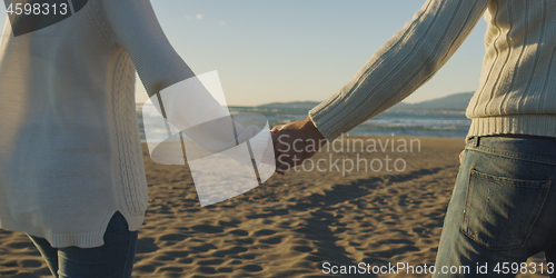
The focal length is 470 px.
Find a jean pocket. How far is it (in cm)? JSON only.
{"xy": [502, 209], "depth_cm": 78.8}
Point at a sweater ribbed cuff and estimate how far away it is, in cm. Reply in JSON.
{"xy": [327, 117], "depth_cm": 90.1}
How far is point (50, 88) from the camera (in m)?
0.79
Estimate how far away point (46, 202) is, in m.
0.79
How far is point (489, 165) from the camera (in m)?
0.80
